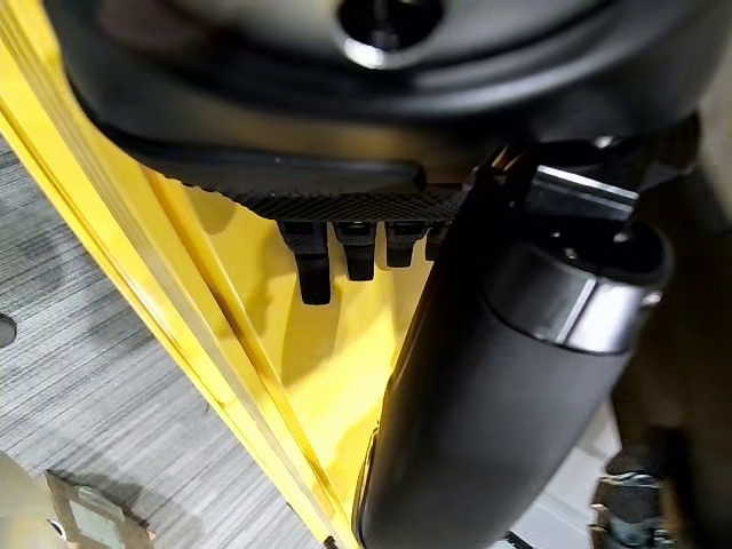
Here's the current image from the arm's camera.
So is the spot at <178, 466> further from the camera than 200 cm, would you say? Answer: no
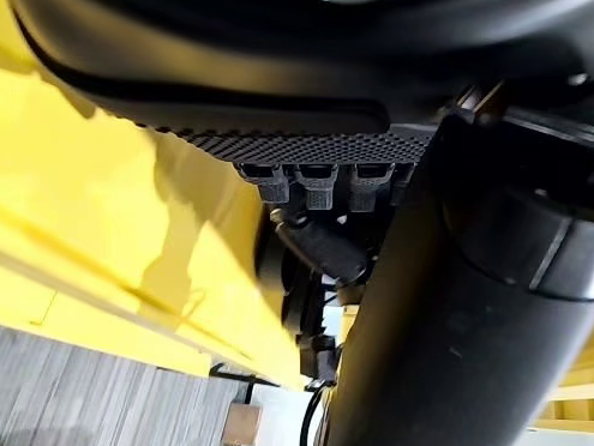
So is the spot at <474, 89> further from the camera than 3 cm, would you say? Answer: yes
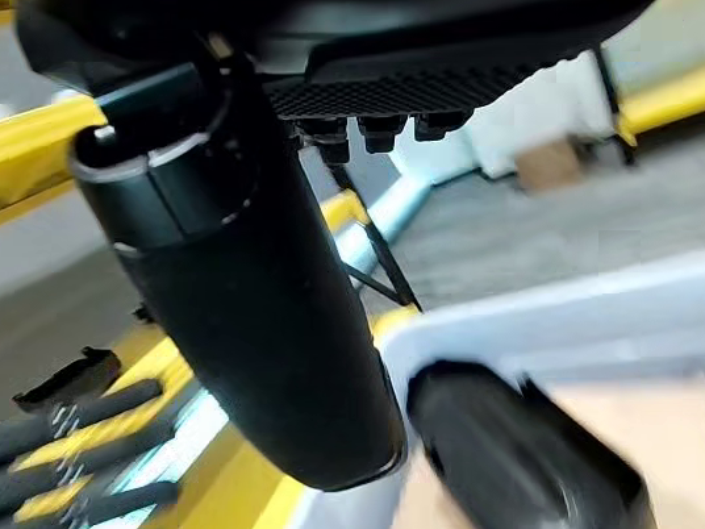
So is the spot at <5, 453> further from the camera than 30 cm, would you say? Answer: no
